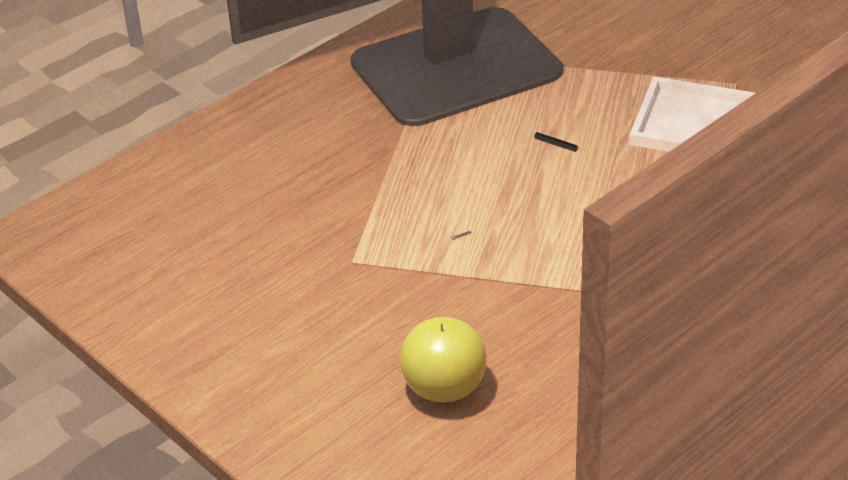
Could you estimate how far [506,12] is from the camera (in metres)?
2.106

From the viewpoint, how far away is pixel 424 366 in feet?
5.168

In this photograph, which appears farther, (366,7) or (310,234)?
(366,7)

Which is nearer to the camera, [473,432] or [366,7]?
[473,432]

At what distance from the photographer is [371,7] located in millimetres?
3449

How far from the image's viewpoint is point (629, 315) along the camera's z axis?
0.986 m

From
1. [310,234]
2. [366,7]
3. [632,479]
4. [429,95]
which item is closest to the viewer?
[632,479]

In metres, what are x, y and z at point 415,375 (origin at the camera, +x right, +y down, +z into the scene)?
(-0.008, 0.127, 1.583)

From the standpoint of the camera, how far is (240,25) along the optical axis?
1.852 metres

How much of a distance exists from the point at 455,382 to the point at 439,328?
53 millimetres

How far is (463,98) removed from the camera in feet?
6.470

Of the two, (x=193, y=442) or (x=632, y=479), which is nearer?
(x=632, y=479)

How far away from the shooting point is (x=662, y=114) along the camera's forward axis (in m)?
1.945

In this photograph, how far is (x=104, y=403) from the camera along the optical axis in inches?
103.46

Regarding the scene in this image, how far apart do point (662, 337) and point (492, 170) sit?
869mm

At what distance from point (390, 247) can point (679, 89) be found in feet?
1.384

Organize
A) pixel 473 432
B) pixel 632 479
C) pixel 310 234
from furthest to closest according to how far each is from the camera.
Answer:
1. pixel 310 234
2. pixel 473 432
3. pixel 632 479

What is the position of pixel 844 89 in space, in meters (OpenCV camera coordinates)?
(0.260, -0.093, 1.045)

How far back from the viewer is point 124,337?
1.707m

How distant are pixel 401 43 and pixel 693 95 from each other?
36.0cm

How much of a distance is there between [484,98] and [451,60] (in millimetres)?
87

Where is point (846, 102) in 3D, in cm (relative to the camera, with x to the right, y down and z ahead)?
(26.3, -8.6, 105.5)

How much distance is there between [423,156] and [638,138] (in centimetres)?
24.2
